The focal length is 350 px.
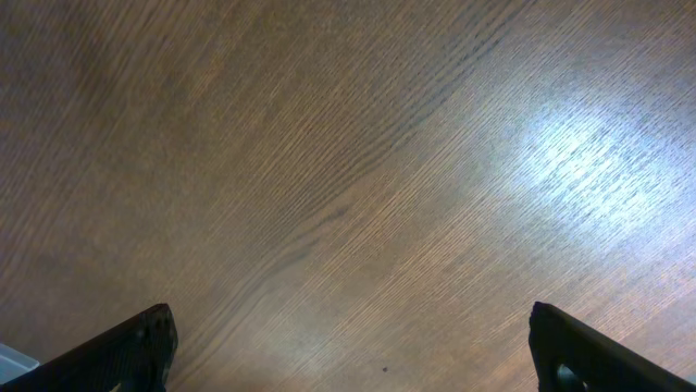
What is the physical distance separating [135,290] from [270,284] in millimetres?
116

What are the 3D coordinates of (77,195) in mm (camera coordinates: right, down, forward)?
(-205, 1, 268)

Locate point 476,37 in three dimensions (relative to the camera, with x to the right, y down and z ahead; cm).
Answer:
(8.8, -10.5, 23.4)

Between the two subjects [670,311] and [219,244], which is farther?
[670,311]

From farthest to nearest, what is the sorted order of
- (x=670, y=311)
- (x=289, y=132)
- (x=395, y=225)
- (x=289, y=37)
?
(x=670, y=311) > (x=395, y=225) > (x=289, y=132) > (x=289, y=37)

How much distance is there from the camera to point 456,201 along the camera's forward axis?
275 mm

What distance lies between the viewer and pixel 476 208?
27.7 centimetres

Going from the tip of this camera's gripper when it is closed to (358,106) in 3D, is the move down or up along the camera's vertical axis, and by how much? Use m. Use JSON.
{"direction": "up", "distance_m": 0.097}

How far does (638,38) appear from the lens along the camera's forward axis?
0.774 feet

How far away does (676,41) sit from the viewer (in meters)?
0.24

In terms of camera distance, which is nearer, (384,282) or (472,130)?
(472,130)

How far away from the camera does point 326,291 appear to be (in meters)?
0.30

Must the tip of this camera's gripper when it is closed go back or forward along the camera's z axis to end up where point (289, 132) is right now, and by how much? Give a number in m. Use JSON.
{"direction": "forward", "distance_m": 0.159}

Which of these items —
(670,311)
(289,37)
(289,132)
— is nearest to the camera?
(289,37)

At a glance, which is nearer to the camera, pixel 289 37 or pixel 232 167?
pixel 289 37

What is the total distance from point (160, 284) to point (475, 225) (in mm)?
266

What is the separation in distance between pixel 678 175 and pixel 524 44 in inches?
6.53

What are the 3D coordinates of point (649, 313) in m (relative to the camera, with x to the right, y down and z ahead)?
(0.275, 0.107, 0.316)

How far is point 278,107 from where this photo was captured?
0.25 meters

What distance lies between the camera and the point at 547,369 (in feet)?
0.27

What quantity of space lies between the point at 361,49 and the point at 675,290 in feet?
1.12

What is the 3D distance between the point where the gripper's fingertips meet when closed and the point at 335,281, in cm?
20.7

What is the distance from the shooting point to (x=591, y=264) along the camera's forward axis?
0.30 meters

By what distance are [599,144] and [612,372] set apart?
0.831ft

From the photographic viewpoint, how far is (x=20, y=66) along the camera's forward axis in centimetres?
23.6

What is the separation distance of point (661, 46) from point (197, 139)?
0.33 metres

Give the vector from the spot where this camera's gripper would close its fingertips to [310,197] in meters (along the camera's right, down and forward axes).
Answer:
(-0.026, -0.033, 0.176)
